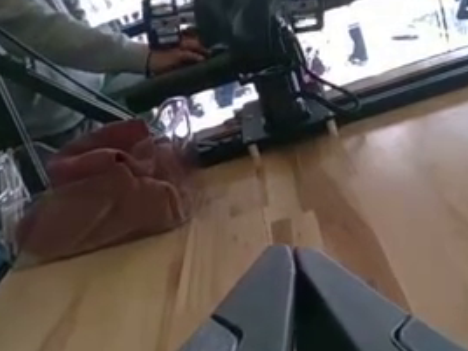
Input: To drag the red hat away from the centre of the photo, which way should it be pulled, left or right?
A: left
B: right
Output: A
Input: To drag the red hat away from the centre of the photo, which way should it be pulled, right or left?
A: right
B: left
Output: B
